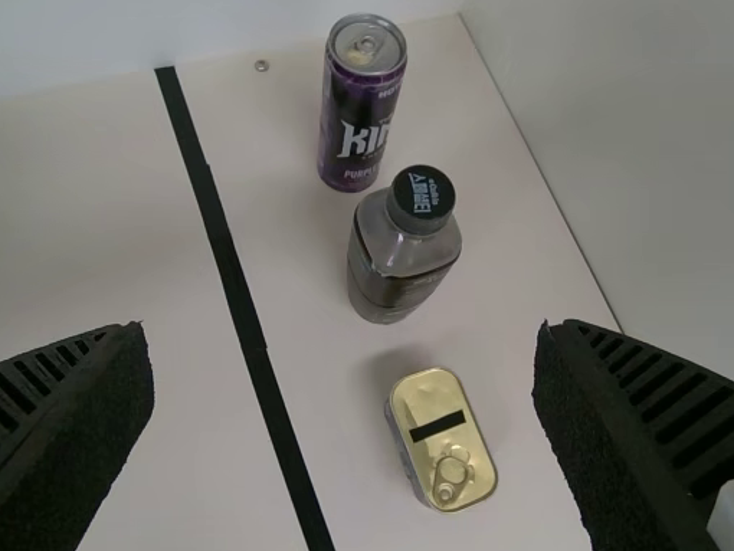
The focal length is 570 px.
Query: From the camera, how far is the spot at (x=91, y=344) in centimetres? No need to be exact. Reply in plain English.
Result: The spot at (x=91, y=344) sits 10 cm from the camera.
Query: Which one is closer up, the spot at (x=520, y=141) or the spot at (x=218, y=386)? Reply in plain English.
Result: Looking at the spot at (x=520, y=141) and the spot at (x=218, y=386), what sits nearer the lens is the spot at (x=218, y=386).
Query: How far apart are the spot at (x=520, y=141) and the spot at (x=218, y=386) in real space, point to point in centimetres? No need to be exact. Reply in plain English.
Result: distance from the spot at (x=520, y=141) to the spot at (x=218, y=386) is roughly 37 cm
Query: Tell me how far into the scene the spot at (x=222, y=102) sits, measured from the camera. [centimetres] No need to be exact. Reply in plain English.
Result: Measured from the camera, the spot at (x=222, y=102) is 54 cm away.
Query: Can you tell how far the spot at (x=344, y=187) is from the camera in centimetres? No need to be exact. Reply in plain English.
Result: Seen from the camera, the spot at (x=344, y=187) lies at a depth of 51 cm.
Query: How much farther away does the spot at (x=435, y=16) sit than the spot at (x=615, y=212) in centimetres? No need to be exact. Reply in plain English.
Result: From the camera, the spot at (x=435, y=16) is more distant than the spot at (x=615, y=212) by 14 cm.
